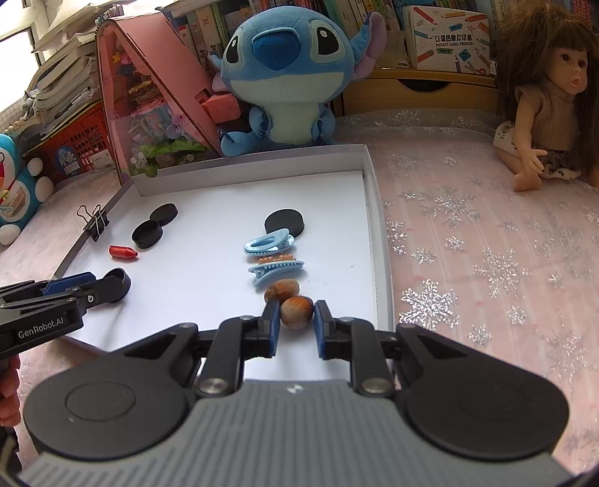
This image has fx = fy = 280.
Input: Using depth, how far is point (279, 374) from point (261, 352)? (Unit: inches) Number only.
Output: 2.9
Input: Relative to the camera, is point (242, 147) nearer than point (279, 374)? (Y/N)
Output: N.
Input: Distance, point (388, 76) to point (504, 318)? (Unit: inches) Number only.
Output: 12.7
Input: What's the distance from my viewpoint to point (407, 287)? (Unit: inches) Number only.
Output: 7.1
Input: How much is the distance from point (242, 147) to point (407, 287)? (Unit: inches) Number only.
Output: 8.5
Input: What is the distance between the camera and point (108, 70)? (Unit: inches) Number only.
Output: 9.2
Input: Depth of point (388, 76) from the viewer? (Unit: inches) Number only.
Output: 12.4
